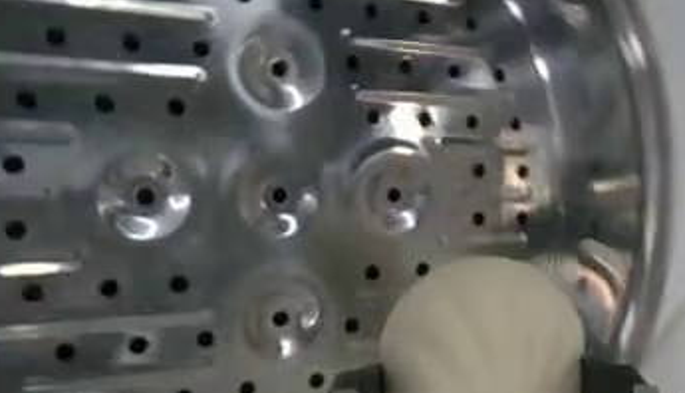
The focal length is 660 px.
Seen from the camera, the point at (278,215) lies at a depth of 29.0 cm.
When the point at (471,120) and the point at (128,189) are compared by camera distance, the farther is the point at (471,120).
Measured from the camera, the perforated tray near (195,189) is 27.9 cm away.
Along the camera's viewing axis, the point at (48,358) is 26.6 cm out.
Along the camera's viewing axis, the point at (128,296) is 27.4 cm out.
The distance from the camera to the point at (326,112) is 29.4 cm.
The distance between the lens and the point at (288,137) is 29.0 cm.
